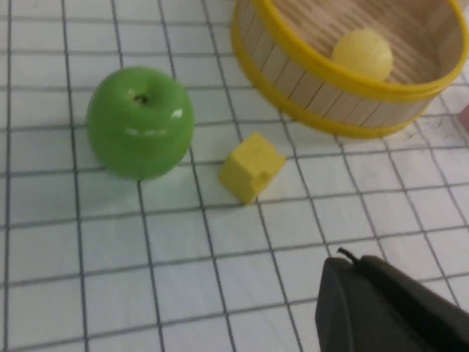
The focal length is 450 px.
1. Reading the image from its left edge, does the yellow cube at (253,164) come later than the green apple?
yes
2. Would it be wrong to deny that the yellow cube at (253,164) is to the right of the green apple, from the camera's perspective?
yes
